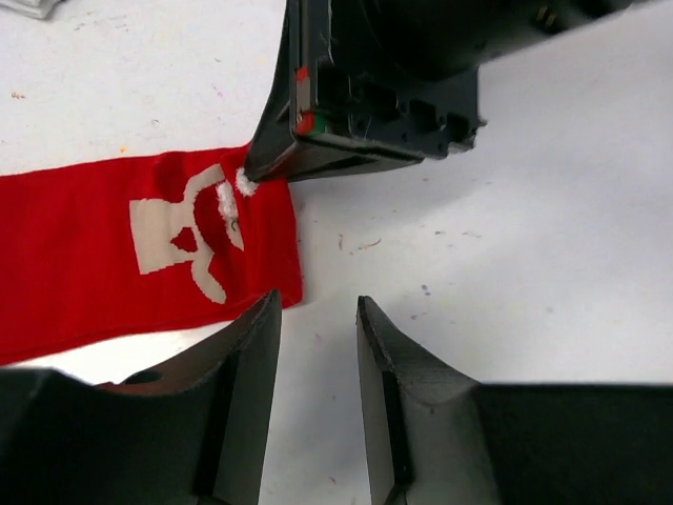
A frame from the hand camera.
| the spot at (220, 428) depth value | 7.4 cm |
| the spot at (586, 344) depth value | 23.1 cm |
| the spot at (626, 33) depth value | 29.4 cm |
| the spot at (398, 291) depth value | 21.6 cm |
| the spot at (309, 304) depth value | 20.6 cm |
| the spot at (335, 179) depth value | 22.3 cm |
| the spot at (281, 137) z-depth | 16.4 cm |
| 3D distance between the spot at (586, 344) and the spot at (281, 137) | 20.2 cm |
